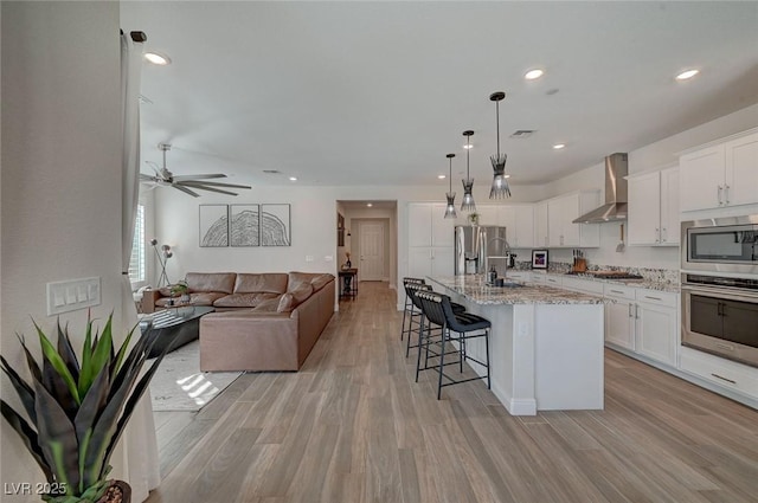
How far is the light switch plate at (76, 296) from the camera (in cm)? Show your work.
Endpoints: (45, 299), (100, 292)
True span ≈ 22.7 cm
Span in the image = sqrt((100 - 45)^2 + (299 - 292)^2) = 55 px
Focal length ≈ 310 px
Depth = focal length * true span / span in the image = 310 * 22.7 / 55 = 127.9 cm
